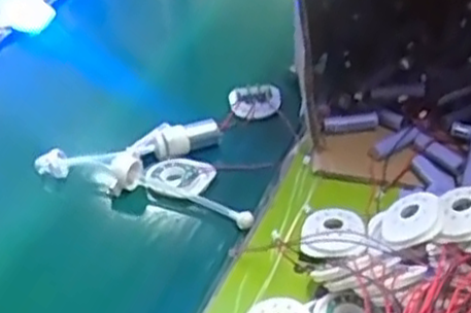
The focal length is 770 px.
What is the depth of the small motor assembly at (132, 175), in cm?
69.2
